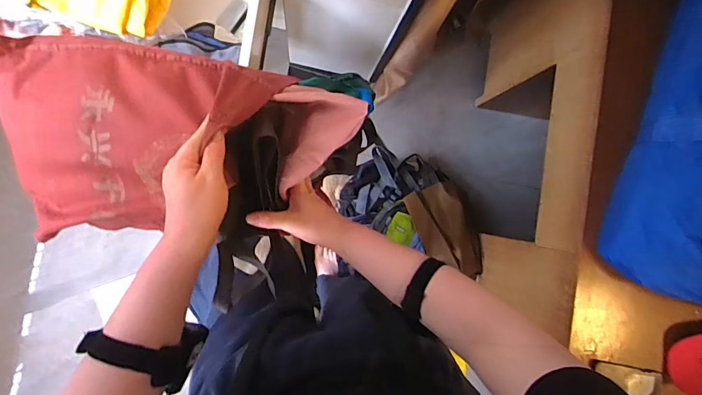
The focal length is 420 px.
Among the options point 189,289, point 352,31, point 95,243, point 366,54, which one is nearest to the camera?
point 189,289

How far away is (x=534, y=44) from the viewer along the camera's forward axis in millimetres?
1177

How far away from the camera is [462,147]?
158.6 cm

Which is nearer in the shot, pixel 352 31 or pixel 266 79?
pixel 266 79

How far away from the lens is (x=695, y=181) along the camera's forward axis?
0.692 m

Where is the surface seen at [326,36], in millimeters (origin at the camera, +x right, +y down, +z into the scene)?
(-67, -463, 1207)

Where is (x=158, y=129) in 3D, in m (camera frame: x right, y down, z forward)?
(-0.224, -0.079, 0.496)

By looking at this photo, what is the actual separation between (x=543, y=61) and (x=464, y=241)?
57.5 cm

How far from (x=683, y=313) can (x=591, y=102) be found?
0.490 metres

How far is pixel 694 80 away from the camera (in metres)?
0.710

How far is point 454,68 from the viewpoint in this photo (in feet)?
5.099

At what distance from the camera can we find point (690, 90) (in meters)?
0.709

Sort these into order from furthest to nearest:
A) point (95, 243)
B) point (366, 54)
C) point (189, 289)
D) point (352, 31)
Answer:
point (95, 243), point (366, 54), point (352, 31), point (189, 289)

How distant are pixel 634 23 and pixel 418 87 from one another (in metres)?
0.850

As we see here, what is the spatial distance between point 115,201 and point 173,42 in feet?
1.804

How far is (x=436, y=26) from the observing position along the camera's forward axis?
1.080 metres

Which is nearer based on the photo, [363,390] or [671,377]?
[363,390]

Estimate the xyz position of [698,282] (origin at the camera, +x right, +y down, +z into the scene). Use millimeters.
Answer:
(621, 152, 718)

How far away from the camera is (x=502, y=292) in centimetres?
114.5

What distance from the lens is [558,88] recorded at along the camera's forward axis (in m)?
1.012

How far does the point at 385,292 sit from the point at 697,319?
2.582ft

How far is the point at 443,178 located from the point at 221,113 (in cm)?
103.7

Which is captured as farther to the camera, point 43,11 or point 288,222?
point 43,11
